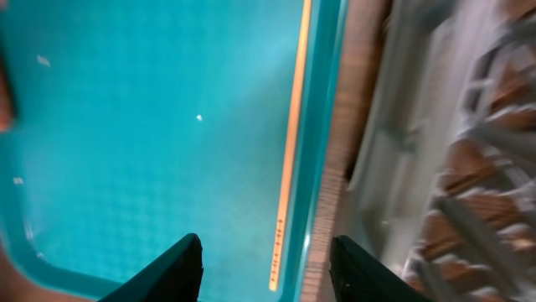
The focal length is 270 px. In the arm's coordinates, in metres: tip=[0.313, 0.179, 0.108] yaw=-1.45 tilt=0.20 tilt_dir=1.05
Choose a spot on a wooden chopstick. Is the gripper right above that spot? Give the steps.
Wooden chopstick: at (291, 133)
Spot straight below the gripper: (291, 149)
Gap right in the image ≈ -0.001 m
Gap up in the image ≈ 0.012 m
Image right, in the arm's axes = (cos(yaw), sin(yaw)) = (cos(-1.45), sin(-1.45)) = (0.121, -0.993)
Image up, in the arm's axes = (-sin(yaw), cos(yaw)) = (0.993, 0.121)
Move = gap right × image right + gap up × image up = -0.001 × (0.121, -0.993) + 0.012 × (0.993, 0.121) = (0.012, 0.002) m
New position = tip + move = (0.313, 0.179) + (0.012, 0.002) = (0.325, 0.181) m
Distance to move = √(0.012² + 0.002²) = 0.012 m
Lined up (within 0.02 m)? 0.012 < 0.02, so yes
